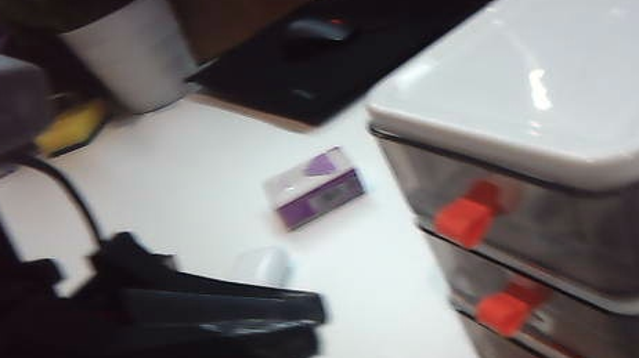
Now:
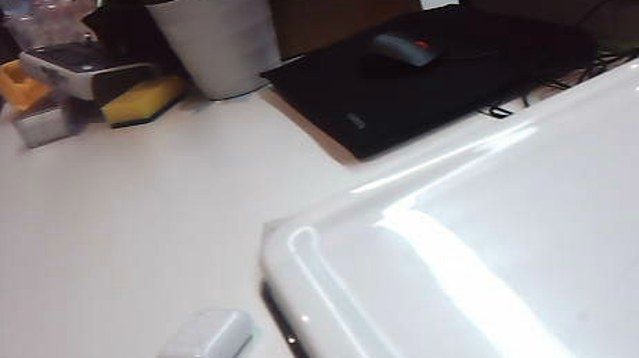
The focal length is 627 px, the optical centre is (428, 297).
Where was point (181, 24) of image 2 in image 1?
[99, 46]
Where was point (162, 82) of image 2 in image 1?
[86, 106]
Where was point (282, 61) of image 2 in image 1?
[199, 66]
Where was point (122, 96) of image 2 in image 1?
[52, 125]
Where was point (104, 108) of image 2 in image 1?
[37, 139]
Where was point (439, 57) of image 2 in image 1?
[355, 30]
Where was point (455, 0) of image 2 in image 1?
out of view
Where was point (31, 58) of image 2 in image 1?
out of view
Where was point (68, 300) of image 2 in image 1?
hidden
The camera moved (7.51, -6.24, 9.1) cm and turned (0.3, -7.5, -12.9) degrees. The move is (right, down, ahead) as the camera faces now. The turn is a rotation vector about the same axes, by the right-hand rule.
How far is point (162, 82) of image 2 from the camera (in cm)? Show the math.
In image 1: (86, 106)
Lens distortion: small
Without the rotation = (86, 106) rotated by (-0.3, 7.5, 12.9) degrees = (233, 61)
Disparity in x = 233 - 162 = 71 px
Pixels from centre = 233 - 428 = -195 px
Depth = (focal length · move right - pixels from centre · move ahead) / disparity = (627 · 7.51 - (-195) · 9.1) / 71 = (4708.77 - (-1774.5)) / 71 = 6483.27 / 71 = 91.3 cm
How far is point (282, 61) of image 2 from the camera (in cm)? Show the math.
In image 1: (199, 66)
Lens distortion: small
Without the rotation = (199, 66) rotated by (-0.3, 7.5, 12.9) degrees = (342, 42)
Disparity in x = 342 - 282 = 60 px
Pixels from centre = 342 - 428 = -86 px
Depth = (focal length · move right - pixels from centre · move ahead) / disparity = (627 · 7.51 - (-86) · 9.1) / 60 = (4708.77 - (-782.6)) / 60 = 5491.37 / 60 = 91.5 cm
